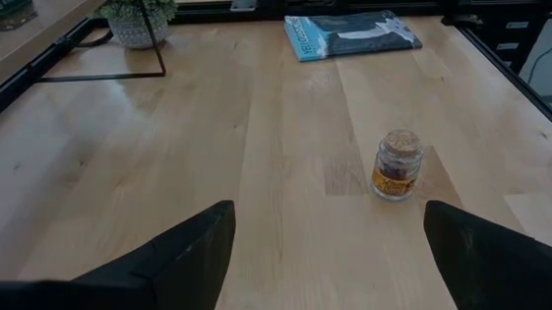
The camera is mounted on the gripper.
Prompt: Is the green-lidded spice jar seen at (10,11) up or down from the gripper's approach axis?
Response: up

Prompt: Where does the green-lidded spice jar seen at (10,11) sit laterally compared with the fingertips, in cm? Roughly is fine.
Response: 24 to the left

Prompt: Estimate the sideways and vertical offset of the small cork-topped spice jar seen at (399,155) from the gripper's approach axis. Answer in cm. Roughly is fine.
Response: 7 to the right, then 3 down

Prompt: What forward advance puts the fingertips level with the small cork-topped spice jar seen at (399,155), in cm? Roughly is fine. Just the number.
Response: 16

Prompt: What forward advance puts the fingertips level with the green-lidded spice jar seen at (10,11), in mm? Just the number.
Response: 180

